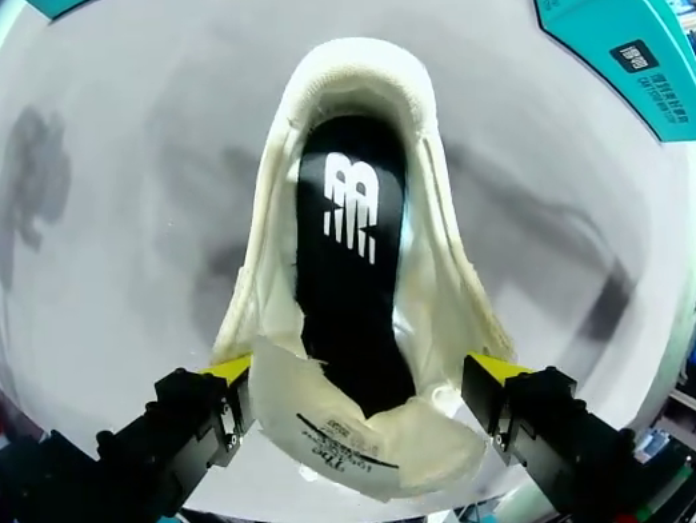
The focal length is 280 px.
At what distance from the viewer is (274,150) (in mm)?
101

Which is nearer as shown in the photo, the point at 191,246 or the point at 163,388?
the point at 163,388

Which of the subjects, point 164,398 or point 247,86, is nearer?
point 164,398

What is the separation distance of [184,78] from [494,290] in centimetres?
30.3

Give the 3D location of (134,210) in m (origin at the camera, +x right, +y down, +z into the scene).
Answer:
(-0.165, -0.038, 0.169)

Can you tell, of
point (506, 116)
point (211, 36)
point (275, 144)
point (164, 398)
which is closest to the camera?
point (164, 398)

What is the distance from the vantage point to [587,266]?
0.224m

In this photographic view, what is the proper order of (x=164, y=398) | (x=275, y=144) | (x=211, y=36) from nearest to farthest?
(x=164, y=398)
(x=275, y=144)
(x=211, y=36)

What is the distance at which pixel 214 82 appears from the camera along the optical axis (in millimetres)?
161

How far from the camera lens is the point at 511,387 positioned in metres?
0.069

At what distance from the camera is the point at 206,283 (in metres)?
0.185

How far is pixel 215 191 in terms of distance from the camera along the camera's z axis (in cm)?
17.6

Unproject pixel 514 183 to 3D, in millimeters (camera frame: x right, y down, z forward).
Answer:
(137, -65, 199)

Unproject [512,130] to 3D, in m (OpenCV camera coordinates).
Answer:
(0.138, -0.112, 0.191)

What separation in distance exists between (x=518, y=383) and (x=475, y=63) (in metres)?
0.239

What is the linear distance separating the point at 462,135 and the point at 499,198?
0.192 feet

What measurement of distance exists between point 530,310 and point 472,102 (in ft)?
0.627

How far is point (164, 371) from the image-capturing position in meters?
0.191

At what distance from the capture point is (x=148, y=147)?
0.534 feet

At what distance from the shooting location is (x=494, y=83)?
0.183 meters

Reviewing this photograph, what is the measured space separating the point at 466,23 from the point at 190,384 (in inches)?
12.19

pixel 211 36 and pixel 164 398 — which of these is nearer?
pixel 164 398

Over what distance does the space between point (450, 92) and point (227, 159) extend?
0.173 m
